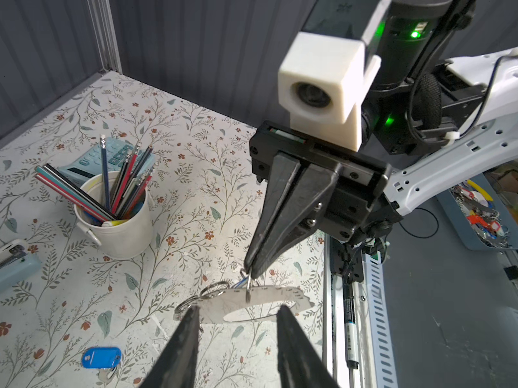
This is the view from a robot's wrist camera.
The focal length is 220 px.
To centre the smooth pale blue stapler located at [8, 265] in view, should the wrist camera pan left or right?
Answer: left
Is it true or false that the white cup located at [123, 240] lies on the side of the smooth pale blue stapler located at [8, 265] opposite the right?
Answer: false
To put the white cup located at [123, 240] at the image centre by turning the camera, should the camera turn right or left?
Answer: left
